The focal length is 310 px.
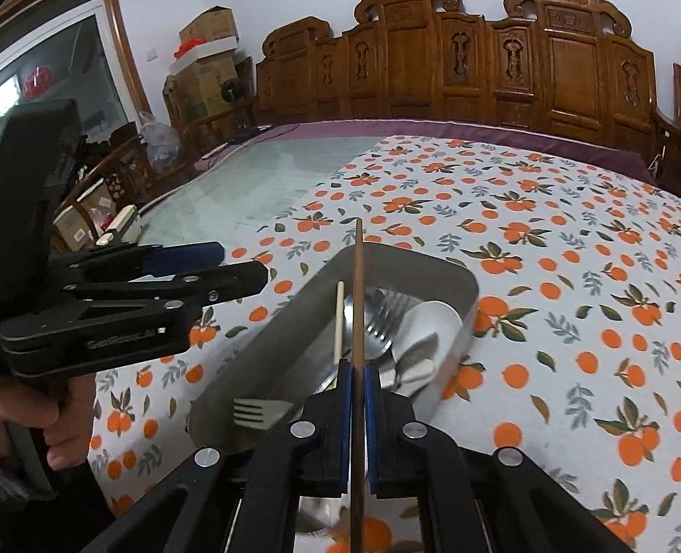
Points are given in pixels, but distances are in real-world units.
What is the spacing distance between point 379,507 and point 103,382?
34.2cm

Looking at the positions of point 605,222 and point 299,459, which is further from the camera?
point 605,222

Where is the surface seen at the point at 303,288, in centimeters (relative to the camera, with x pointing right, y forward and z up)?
(-2.9, 23.6, -0.9)

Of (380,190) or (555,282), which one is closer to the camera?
(555,282)

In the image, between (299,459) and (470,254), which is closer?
(299,459)

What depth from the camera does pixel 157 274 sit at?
6.79 inches

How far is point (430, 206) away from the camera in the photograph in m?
0.386

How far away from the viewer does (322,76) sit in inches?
54.04

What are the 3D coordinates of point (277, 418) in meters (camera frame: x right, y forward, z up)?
(-0.048, 0.208, -0.105)

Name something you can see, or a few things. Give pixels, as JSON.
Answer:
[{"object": "dark chopstick", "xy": [358, 277]}]

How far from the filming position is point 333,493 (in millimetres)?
63

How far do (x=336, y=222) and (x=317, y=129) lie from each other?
1.142m

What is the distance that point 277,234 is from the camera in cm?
42.1

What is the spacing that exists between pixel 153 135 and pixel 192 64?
1.654ft

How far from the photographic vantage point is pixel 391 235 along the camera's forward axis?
35.2cm

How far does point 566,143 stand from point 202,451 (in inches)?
46.70

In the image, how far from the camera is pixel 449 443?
6.8 centimetres

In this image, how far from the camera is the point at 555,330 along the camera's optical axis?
20.8cm
